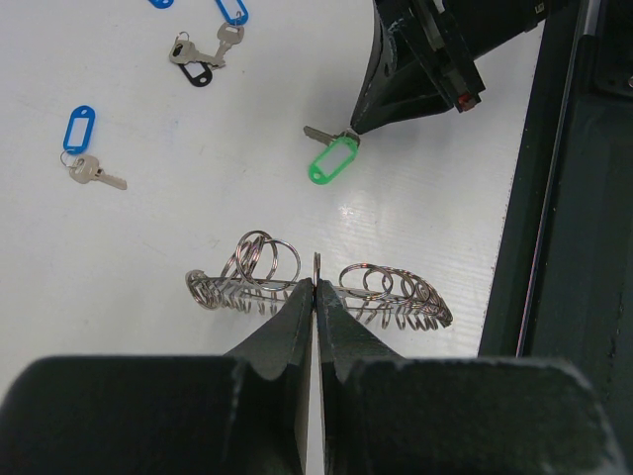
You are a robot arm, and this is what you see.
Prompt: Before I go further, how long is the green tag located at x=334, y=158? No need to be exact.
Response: 2 in

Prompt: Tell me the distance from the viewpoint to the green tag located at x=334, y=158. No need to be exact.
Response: 13 in

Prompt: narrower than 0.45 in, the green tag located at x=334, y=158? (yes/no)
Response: no

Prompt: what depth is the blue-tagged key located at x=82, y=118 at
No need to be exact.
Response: 14 in

